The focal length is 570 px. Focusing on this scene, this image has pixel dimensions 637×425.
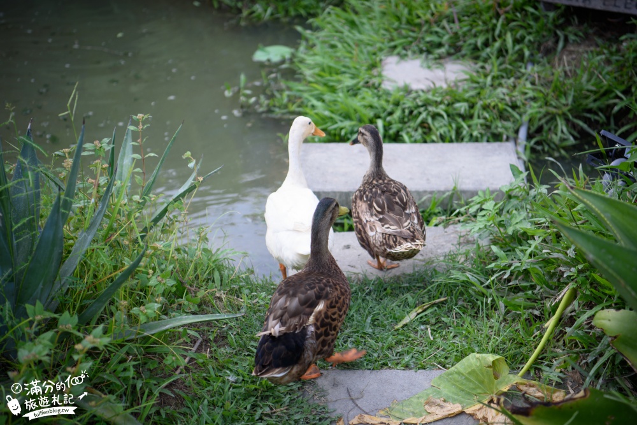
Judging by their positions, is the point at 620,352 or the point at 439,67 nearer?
the point at 620,352

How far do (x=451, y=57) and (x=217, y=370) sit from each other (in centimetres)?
460

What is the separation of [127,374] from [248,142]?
3604 millimetres

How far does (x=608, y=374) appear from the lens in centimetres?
255

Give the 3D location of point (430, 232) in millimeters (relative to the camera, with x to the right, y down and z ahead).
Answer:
(808, 147, 4090)

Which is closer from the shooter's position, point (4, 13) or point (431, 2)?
point (431, 2)

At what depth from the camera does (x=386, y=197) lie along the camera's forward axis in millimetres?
3666

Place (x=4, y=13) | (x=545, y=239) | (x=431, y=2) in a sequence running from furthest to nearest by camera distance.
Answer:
(x=4, y=13), (x=431, y=2), (x=545, y=239)

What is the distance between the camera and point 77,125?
19.4ft

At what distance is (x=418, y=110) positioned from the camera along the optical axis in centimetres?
532

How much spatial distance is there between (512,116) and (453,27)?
162 centimetres

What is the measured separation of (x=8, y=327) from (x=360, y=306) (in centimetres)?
191

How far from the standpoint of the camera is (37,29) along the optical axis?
790 cm

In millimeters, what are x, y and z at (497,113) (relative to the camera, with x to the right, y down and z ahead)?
(1657, -913, 5230)

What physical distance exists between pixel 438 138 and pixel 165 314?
3.11 m

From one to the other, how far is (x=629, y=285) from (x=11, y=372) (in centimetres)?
203

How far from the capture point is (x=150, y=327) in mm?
2566

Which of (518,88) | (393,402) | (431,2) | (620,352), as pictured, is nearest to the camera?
(620,352)

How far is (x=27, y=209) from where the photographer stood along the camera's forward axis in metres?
2.52

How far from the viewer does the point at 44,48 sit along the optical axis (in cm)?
745

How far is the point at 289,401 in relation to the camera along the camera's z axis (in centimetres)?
274

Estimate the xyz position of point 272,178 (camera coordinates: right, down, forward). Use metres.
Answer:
(-0.42, -0.31, 5.21)

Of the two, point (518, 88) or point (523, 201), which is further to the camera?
point (518, 88)
